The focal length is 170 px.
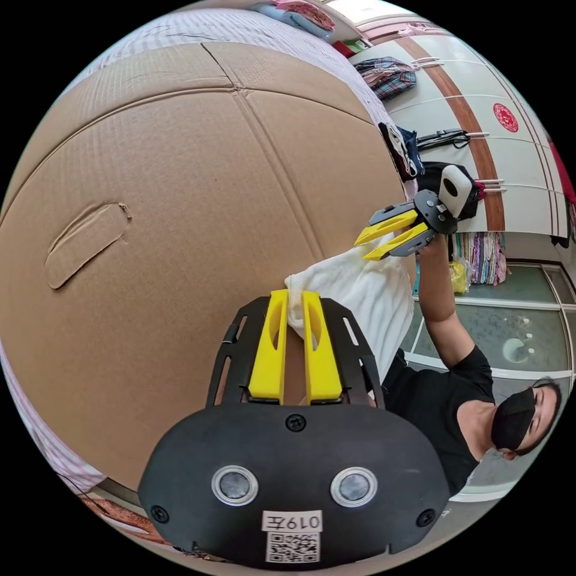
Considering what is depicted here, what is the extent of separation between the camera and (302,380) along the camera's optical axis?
30.6 cm

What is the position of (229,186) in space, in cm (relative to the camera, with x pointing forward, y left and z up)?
(20.0, 8.7, 15.0)

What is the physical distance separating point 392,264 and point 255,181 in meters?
0.405

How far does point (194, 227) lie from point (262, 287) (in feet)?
0.410

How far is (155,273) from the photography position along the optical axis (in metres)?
0.155

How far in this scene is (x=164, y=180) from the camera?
145 millimetres

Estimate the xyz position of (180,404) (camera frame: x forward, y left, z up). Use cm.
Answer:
(16.9, 15.2, -15.3)

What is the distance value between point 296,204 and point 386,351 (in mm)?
420

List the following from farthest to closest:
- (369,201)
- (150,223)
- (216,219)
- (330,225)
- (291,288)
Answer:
(369,201) → (330,225) → (291,288) → (216,219) → (150,223)

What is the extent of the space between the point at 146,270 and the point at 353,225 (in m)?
0.426

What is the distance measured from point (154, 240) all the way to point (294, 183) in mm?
245

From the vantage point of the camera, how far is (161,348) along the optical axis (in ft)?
0.525

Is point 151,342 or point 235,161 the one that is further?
point 235,161

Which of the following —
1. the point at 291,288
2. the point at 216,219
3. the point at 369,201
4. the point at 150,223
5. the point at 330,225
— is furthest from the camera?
the point at 369,201

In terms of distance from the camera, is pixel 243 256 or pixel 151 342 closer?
pixel 151 342

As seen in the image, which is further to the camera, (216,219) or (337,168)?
(337,168)

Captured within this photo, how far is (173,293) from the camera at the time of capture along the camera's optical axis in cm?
16.9

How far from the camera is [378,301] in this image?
374 mm

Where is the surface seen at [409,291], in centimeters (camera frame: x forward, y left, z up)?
(47.2, -38.7, 0.6)

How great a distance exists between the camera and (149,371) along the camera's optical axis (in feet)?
0.486

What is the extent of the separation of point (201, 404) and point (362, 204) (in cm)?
57.2

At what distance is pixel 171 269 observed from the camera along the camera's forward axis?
167 millimetres

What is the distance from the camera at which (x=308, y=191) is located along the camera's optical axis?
0.946 feet
